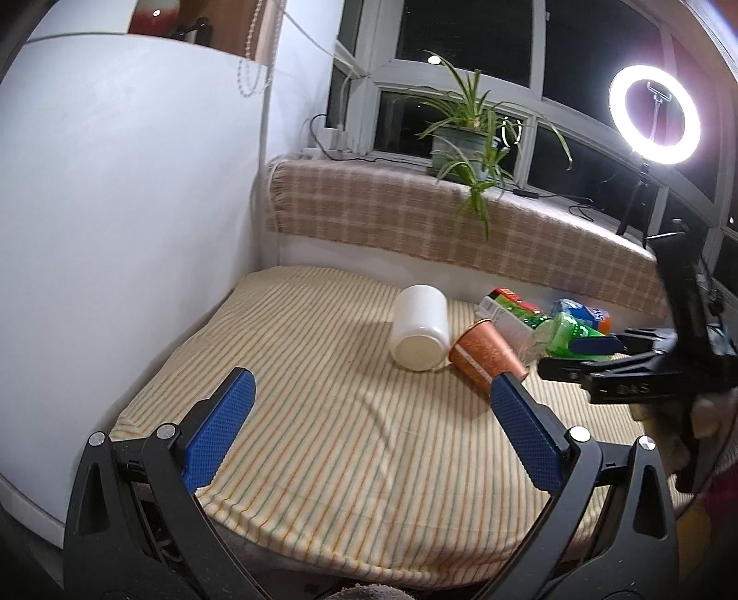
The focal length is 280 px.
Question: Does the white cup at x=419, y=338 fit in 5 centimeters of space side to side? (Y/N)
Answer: N

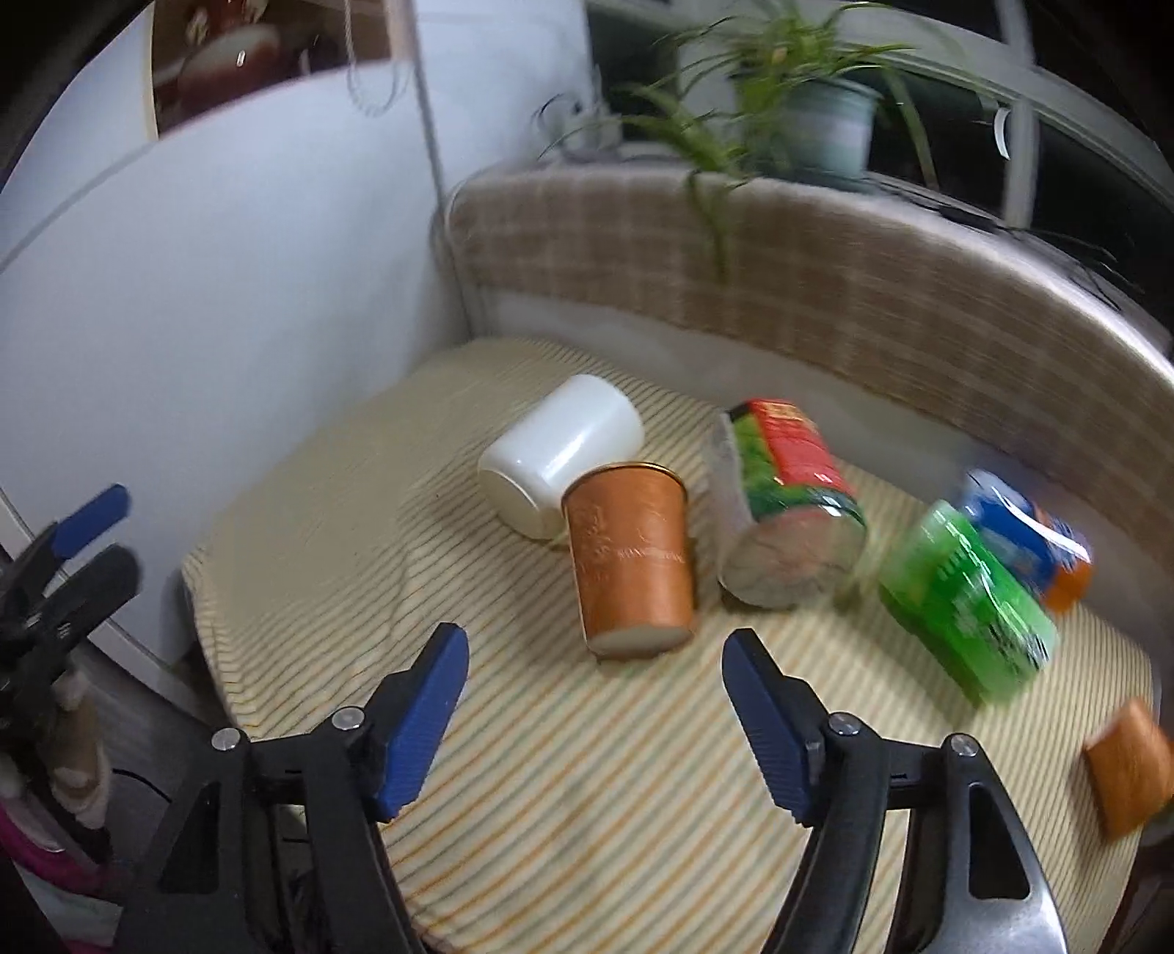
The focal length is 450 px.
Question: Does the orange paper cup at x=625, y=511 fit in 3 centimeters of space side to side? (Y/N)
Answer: N

